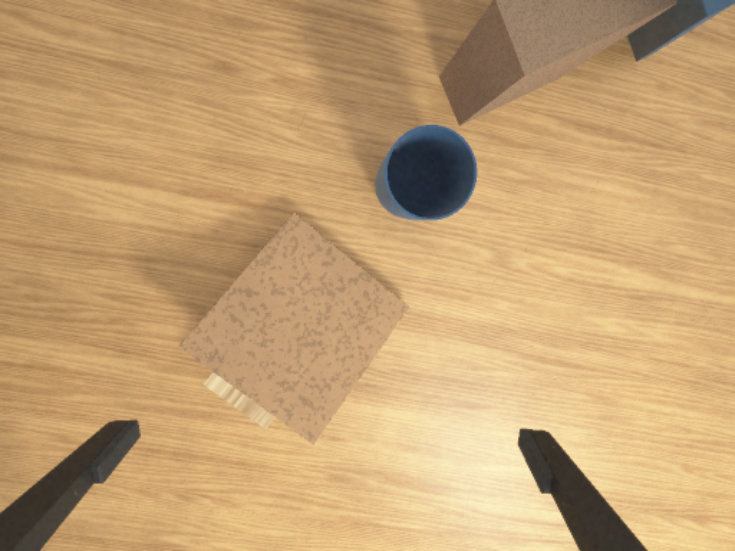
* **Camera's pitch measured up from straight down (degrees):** 9
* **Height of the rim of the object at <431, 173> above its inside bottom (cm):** 7.9
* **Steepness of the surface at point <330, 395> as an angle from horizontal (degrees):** 20
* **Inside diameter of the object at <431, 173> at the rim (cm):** 5.3
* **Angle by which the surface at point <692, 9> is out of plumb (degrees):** 28
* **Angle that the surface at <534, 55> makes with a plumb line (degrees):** 90
